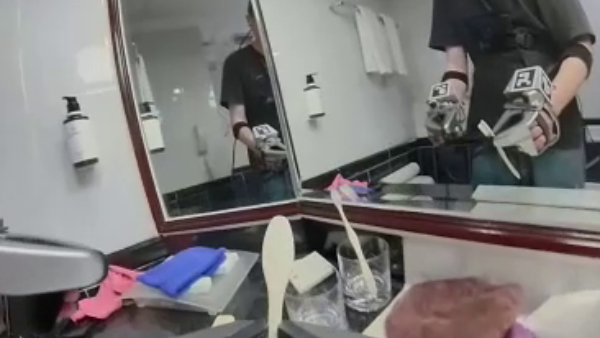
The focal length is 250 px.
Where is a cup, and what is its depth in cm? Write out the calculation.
Location: (359, 297)
Edge pixels: (340, 275), (389, 273)
Apparent size = √((389 - 340)² + (275 - 273)²) = 49 px
Actual size ≈ 7.2 cm
Depth = focal length × actual size / apparent size = 250 × 7.2 / 49 = 36.7 cm
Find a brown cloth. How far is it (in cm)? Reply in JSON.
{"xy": [458, 319], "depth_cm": 22.8}
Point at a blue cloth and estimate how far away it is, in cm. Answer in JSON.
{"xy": [195, 263], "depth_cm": 47.2}
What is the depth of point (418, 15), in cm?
126.3
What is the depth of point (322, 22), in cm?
97.5
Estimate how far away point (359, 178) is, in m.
1.163
